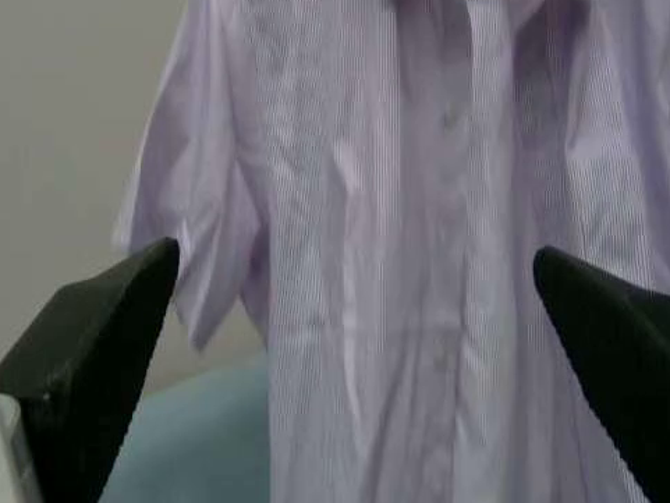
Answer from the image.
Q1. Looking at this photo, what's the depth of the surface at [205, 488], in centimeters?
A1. The surface at [205, 488] has a depth from the camera of 62.9 cm.

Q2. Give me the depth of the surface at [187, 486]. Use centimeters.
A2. The distance between the lens and the surface at [187, 486] is 60.8 cm.

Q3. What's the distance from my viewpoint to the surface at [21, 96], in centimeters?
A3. The surface at [21, 96] lies at roughly 57.3 cm from the camera.

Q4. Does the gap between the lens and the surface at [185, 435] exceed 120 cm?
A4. No.

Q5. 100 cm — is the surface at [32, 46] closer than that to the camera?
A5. Yes.

